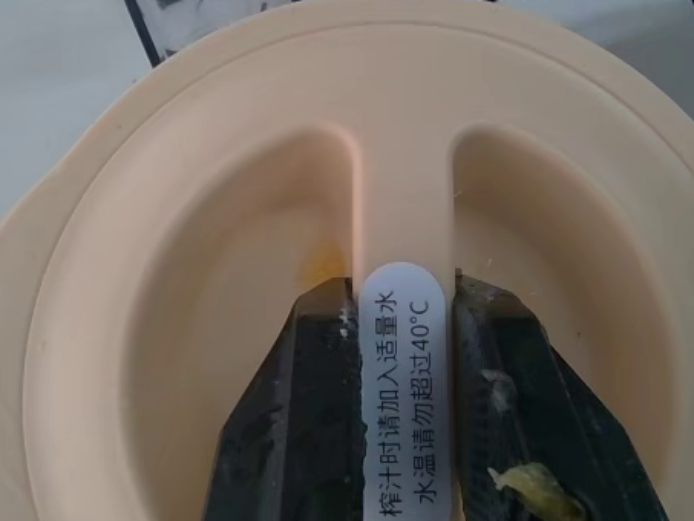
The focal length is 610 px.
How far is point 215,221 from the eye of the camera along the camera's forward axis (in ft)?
0.351

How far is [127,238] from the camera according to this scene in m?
0.099

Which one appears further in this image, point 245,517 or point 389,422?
point 389,422

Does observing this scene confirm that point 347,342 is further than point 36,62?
No

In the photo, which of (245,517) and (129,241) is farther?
(129,241)

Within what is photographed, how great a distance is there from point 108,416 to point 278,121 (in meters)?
0.055

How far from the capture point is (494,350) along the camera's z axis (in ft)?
0.246

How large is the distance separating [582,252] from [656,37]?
0.803 feet

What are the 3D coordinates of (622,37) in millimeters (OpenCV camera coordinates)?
(137, -111, 299)

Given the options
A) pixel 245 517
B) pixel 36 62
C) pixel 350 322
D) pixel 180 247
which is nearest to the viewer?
pixel 245 517

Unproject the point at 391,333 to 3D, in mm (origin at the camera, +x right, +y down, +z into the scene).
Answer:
(6, 10, 86)

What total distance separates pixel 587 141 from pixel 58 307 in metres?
0.094

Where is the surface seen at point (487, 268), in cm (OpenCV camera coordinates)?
(2.8, 0.2, 12.2)

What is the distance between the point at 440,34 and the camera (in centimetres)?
10.9

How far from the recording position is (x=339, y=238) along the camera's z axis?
0.110 meters

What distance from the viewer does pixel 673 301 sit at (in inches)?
3.92

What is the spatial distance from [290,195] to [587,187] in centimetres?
5.3

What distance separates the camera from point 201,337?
4.47 inches

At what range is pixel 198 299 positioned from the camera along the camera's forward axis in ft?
0.363

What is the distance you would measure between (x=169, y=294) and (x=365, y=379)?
0.039 m

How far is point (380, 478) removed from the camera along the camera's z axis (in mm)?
82

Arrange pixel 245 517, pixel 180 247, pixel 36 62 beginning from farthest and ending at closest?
1. pixel 36 62
2. pixel 180 247
3. pixel 245 517

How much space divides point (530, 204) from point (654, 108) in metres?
0.027
